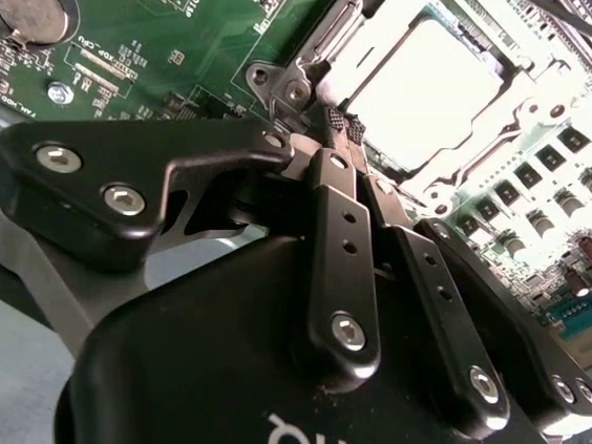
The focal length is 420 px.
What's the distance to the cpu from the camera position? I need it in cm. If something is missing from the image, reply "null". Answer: 13.7 cm.
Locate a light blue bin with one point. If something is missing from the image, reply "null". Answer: null
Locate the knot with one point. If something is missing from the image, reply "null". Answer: null
